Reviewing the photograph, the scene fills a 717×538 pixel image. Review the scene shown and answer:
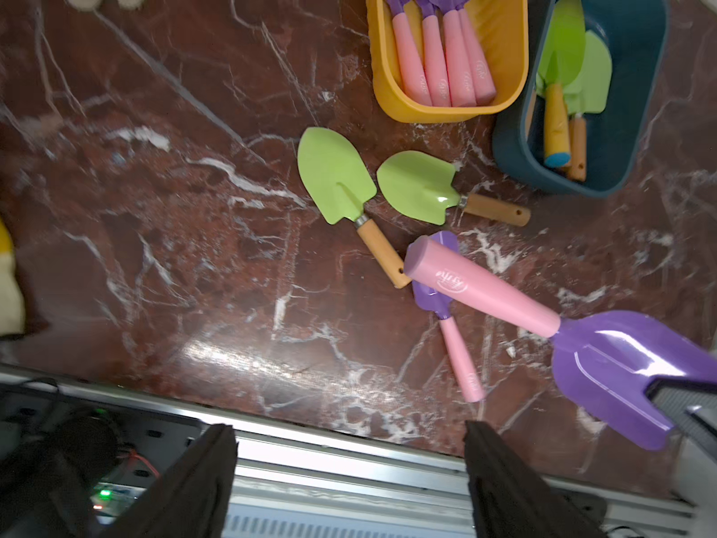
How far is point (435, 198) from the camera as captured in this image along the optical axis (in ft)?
1.226

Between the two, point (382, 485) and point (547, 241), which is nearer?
point (382, 485)

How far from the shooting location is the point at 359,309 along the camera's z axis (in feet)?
1.192

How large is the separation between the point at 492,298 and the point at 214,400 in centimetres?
30.2

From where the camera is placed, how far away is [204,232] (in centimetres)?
31.1

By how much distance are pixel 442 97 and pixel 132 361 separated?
42.5 cm

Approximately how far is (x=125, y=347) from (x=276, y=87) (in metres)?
0.298

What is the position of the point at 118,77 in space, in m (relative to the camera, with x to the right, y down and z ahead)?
(-0.231, -0.172, 0.280)

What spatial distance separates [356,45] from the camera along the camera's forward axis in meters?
0.337

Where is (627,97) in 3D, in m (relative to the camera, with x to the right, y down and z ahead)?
(0.338, -0.202, 0.391)

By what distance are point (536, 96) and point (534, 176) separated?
0.122 metres

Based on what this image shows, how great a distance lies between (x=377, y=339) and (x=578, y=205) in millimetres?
341

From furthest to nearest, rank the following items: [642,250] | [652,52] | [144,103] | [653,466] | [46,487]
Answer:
1. [653,466]
2. [642,250]
3. [652,52]
4. [144,103]
5. [46,487]

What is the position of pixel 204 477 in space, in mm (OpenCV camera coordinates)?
(-40, 50, 76)

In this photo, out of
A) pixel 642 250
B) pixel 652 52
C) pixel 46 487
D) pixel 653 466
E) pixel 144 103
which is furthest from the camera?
pixel 653 466

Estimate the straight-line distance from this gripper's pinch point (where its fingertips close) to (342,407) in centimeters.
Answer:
29.2

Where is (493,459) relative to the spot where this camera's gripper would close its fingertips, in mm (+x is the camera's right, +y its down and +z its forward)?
(37, -5, -18)

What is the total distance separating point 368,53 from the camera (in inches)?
13.44

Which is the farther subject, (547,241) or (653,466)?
(653,466)

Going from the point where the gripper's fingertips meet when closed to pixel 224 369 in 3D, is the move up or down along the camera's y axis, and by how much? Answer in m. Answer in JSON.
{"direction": "down", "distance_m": 0.053}

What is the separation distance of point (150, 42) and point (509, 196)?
0.436 meters

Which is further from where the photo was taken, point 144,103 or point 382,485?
point 382,485

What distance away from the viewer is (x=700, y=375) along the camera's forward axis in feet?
0.610

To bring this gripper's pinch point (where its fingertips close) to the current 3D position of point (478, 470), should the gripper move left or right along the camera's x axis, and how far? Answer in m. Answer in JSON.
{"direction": "right", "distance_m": 0.037}

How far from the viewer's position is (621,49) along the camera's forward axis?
409 millimetres

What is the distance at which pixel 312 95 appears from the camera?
32.9 centimetres

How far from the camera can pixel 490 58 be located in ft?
1.169
